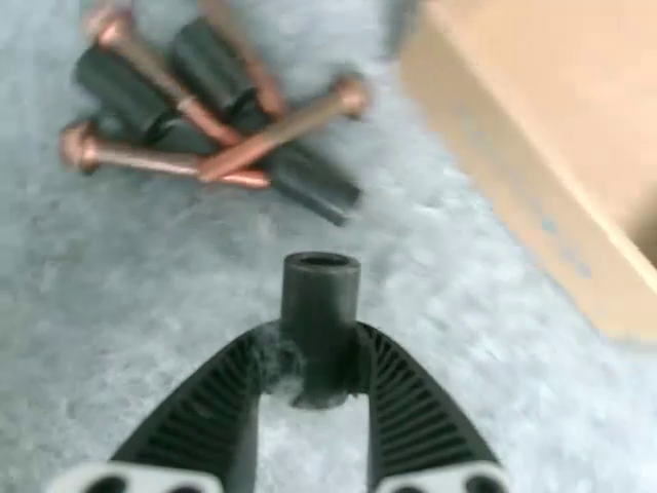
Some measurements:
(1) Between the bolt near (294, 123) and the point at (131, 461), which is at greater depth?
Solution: the bolt near (294, 123)
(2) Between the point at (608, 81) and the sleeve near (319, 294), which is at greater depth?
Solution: the point at (608, 81)
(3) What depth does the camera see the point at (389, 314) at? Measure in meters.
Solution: 0.197 m
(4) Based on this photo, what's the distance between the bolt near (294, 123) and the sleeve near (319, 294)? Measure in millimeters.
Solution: 94 mm
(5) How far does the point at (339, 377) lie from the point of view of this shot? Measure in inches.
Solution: 4.5 in
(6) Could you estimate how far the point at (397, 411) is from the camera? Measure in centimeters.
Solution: 9.5 cm
